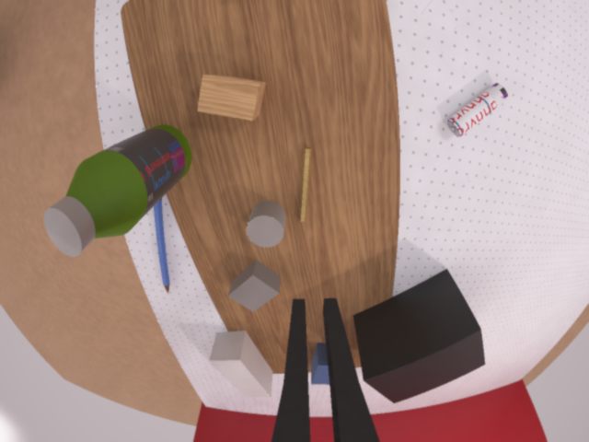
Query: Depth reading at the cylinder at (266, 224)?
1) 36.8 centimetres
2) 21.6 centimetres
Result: 2) 21.6 centimetres
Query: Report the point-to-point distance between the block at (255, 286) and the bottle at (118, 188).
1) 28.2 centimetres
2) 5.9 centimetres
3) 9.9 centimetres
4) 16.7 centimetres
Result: 4) 16.7 centimetres
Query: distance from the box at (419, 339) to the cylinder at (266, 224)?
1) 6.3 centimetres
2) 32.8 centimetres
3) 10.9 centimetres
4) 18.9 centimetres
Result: 4) 18.9 centimetres
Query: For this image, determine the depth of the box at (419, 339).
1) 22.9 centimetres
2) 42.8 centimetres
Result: 1) 22.9 centimetres
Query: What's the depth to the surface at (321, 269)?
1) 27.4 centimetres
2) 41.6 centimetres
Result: 1) 27.4 centimetres
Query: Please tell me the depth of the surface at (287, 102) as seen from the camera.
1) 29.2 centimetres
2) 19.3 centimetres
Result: 2) 19.3 centimetres
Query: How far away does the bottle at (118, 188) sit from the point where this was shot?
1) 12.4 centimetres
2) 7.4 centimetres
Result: 1) 12.4 centimetres
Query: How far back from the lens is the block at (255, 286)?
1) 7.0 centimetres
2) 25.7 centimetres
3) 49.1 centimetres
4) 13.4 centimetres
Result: 2) 25.7 centimetres
